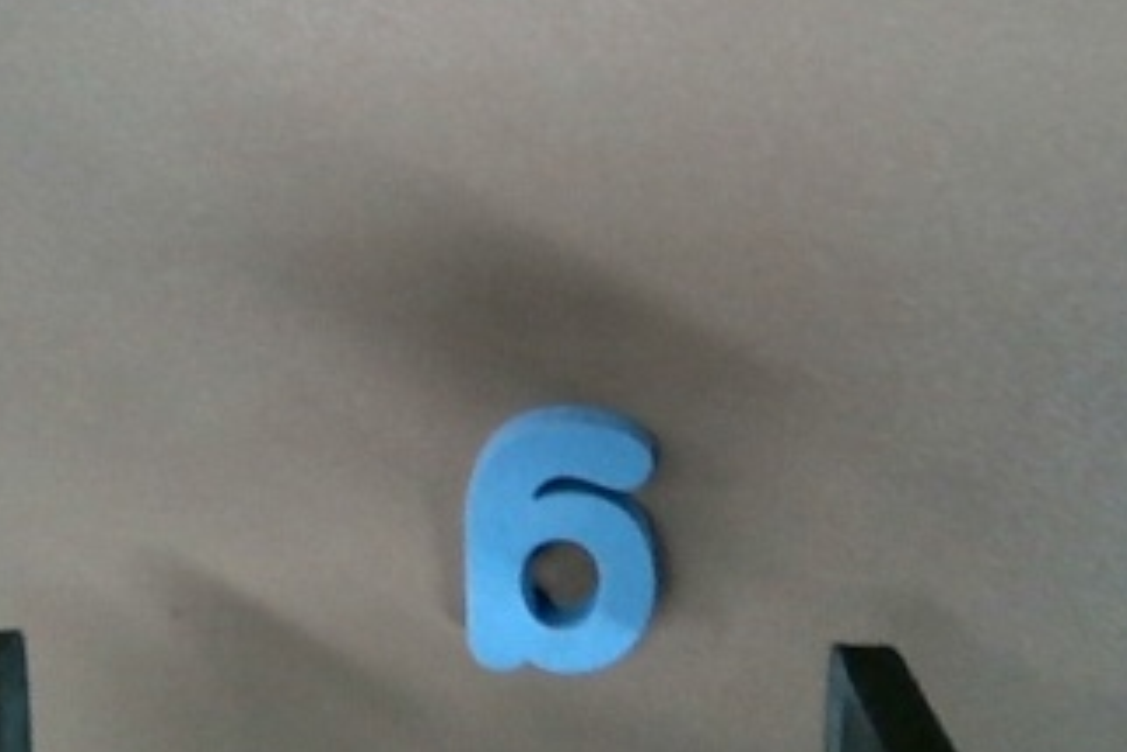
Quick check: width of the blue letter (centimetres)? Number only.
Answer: 2.4
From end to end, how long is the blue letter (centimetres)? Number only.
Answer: 3.5
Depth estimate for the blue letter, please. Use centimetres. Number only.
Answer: 17.6
